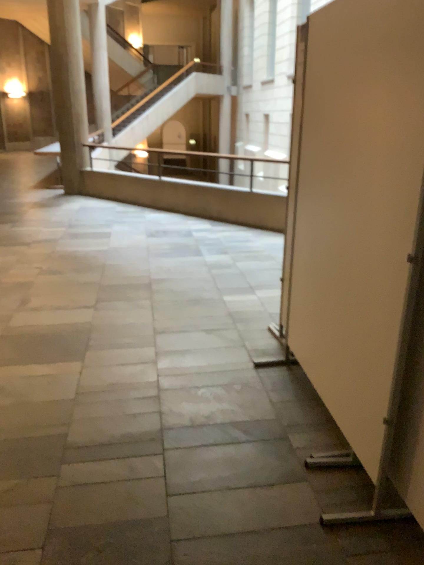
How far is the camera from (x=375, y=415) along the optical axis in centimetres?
177

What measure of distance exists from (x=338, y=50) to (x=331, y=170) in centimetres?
48

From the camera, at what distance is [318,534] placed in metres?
1.76

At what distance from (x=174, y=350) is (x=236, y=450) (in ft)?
3.38

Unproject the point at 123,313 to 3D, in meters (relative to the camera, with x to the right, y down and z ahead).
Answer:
(-0.69, 0.25, 3.68)

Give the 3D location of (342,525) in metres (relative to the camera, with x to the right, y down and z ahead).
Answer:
(0.49, 0.93, 1.81)

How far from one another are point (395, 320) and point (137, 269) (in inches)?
133

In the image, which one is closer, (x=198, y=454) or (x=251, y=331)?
(x=198, y=454)

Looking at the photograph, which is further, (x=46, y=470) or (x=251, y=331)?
(x=251, y=331)

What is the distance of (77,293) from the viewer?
4062mm

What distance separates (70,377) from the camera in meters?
2.80

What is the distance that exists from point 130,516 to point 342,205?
1.51 meters

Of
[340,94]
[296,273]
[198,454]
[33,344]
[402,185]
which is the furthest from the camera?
[33,344]

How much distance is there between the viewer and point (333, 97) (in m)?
2.04

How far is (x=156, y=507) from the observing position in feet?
6.16

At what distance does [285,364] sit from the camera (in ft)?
9.66

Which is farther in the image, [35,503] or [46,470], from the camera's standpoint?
[46,470]

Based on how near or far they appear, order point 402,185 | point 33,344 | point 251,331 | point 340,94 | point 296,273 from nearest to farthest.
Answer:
1. point 402,185
2. point 340,94
3. point 296,273
4. point 33,344
5. point 251,331

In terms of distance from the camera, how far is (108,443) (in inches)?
88.4

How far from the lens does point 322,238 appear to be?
224 centimetres

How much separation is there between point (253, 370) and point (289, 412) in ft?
1.48

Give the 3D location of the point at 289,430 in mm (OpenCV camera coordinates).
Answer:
(377, 739, 2350)

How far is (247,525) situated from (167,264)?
3.29m
